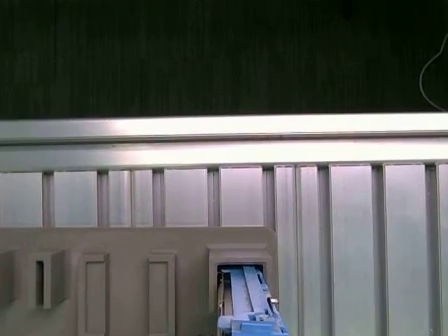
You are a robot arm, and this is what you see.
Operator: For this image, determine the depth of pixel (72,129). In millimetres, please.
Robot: 284 millimetres
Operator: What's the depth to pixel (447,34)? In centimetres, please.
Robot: 115.5 centimetres
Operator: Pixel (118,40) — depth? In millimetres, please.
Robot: 1132 millimetres
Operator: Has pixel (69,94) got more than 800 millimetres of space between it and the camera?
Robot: Yes
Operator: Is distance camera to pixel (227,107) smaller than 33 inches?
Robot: No
